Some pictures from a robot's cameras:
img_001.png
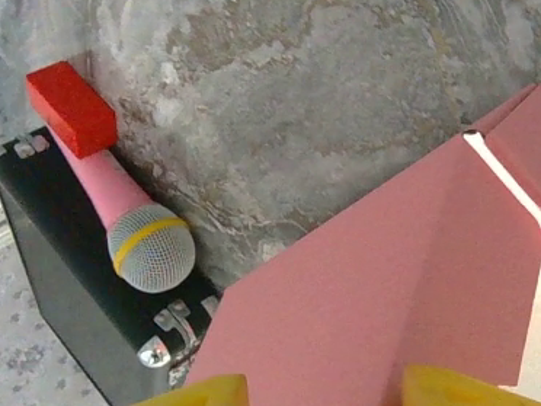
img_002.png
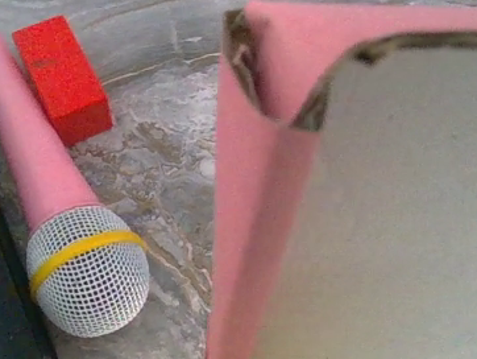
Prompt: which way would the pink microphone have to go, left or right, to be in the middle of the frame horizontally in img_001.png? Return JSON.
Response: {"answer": "right"}

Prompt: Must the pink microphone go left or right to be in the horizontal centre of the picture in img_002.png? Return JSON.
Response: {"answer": "right"}

